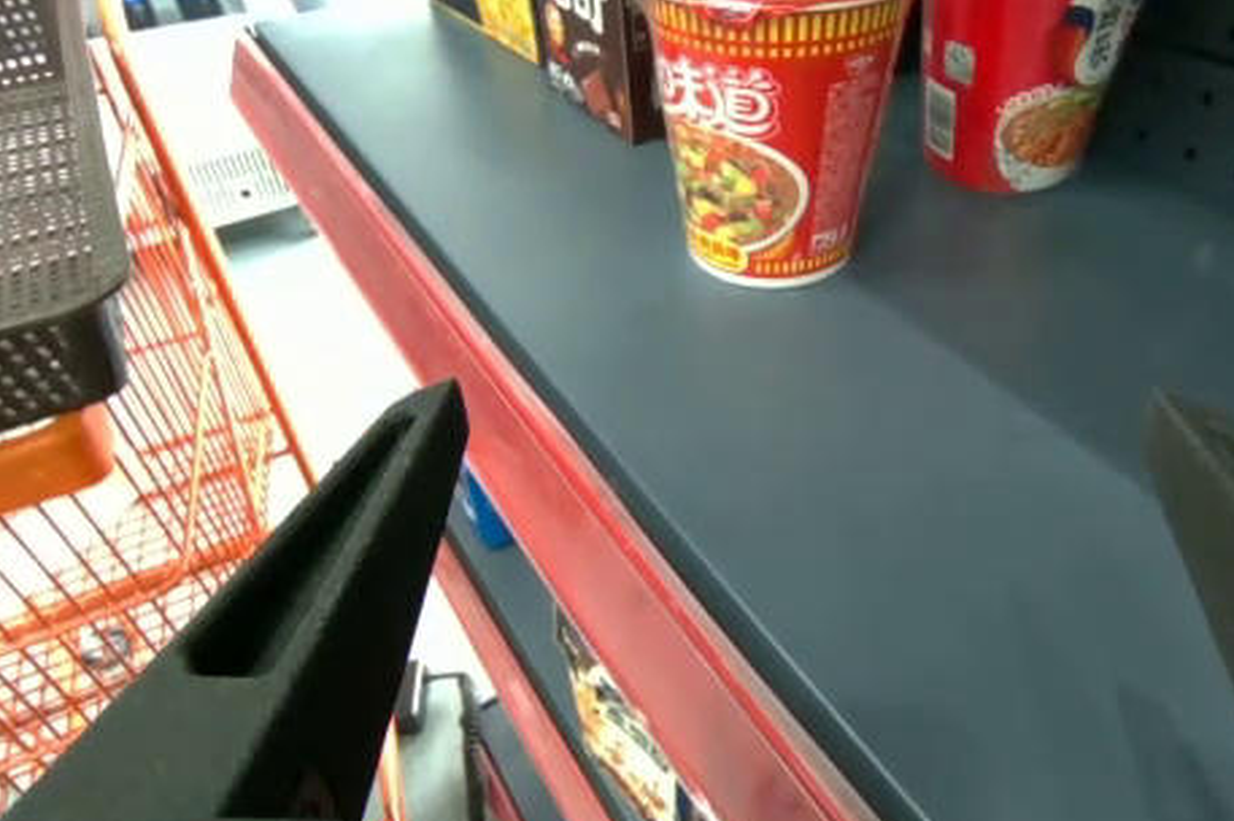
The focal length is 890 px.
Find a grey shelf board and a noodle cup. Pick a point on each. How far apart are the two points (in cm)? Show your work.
Grey shelf board: pixel (862, 436), depth ~ 31.7 cm
Noodle cup: pixel (1024, 47), depth ~ 38.0 cm
Gap across the image ~ 18.5 cm
Depth gap = 38.0 - 31.7 = 6.3 cm
Distance = sqrt(gap across the image**2 + depth gap**2) = sqrt(18.5**2 + 6.3**2) = 19.5 cm
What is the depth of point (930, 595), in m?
0.269
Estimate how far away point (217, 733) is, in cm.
7.0
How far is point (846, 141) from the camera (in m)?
0.339
